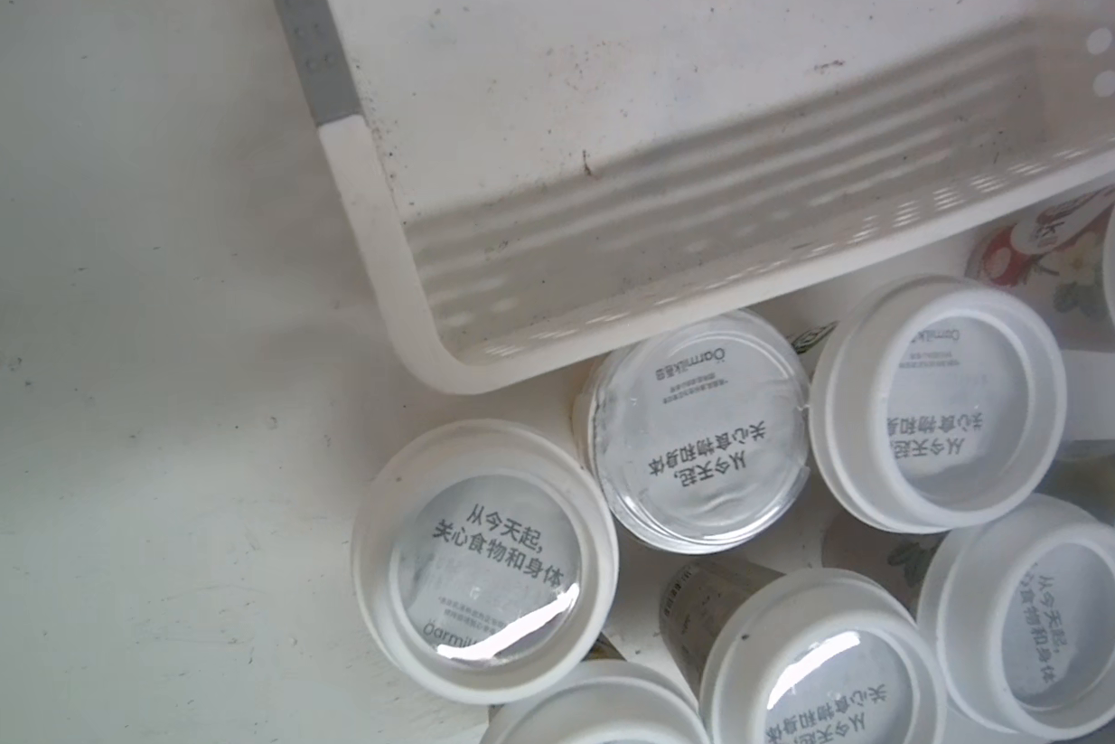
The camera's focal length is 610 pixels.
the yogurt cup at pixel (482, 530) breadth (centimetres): 7
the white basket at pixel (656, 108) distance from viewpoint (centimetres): 23
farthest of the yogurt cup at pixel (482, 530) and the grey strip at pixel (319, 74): yogurt cup
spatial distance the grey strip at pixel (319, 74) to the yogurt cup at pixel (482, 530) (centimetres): 11
